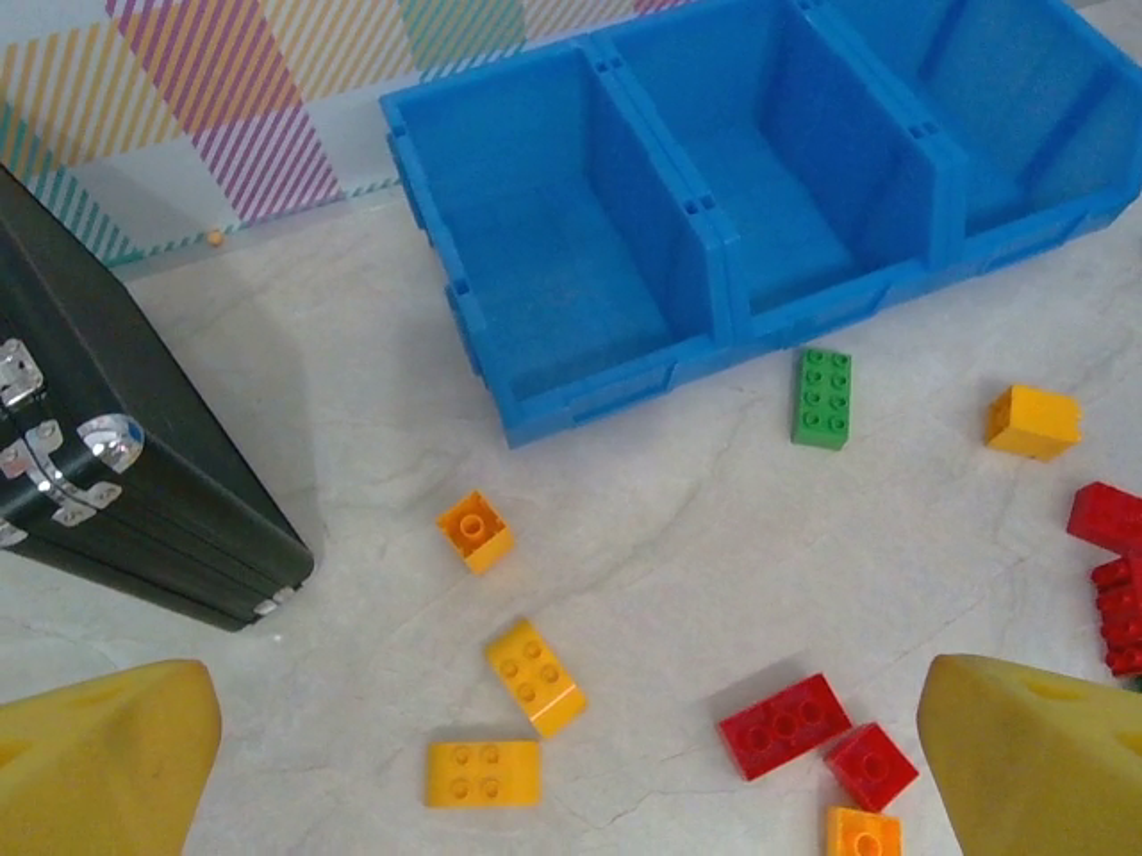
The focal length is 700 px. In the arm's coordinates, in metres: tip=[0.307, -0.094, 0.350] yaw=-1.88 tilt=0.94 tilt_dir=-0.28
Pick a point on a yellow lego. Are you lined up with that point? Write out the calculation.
Yellow lego: at (521, 658)
Spot straight below the gripper: (586, 775)
Error right in the image ~ -0.036 m
Error up in the image ~ 0.059 m
Image right, in the arm's axes = (cos(yaw), sin(yaw)) = (cos(-1.88), sin(-1.88)) = (-0.304, -0.953)
Image up, in the arm's axes = (-sin(yaw), cos(yaw)) = (0.953, -0.304)
Move = error right * image right + error up * image up = -0.036 * (-0.304, -0.953) + 0.059 * (0.953, -0.304) = (0.067, 0.016) m
Goal = tip + move = (0.307, -0.094) + (0.067, 0.016) = (0.374, -0.078) m
Distance to move = sqrt(0.067**2 + 0.016**2) = 0.069 m
Lined up (within 0.02 m)? 0.069 >= 0.02, so no
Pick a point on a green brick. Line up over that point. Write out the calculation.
Green brick: at (827, 370)
Spot straight below the gripper: (586, 775)
Error right in the image ~ 0.165 m
Error up in the image ~ 0.241 m
Image right, in the arm's axes = (cos(yaw), sin(yaw)) = (cos(-1.88), sin(-1.88)) = (-0.304, -0.953)
Image up, in the arm's axes = (-sin(yaw), cos(yaw)) = (0.953, -0.304)
Move = error right * image right + error up * image up = 0.165 * (-0.304, -0.953) + 0.241 * (0.953, -0.304) = (0.180, -0.231) m
Goal = tip + move = (0.307, -0.094) + (0.180, -0.231) = (0.487, -0.325) m
Distance to move = sqrt(0.180**2 + (-0.231)**2) = 0.293 m
Lined up before the move (within 0.02 m)? 0.293 >= 0.02, so no
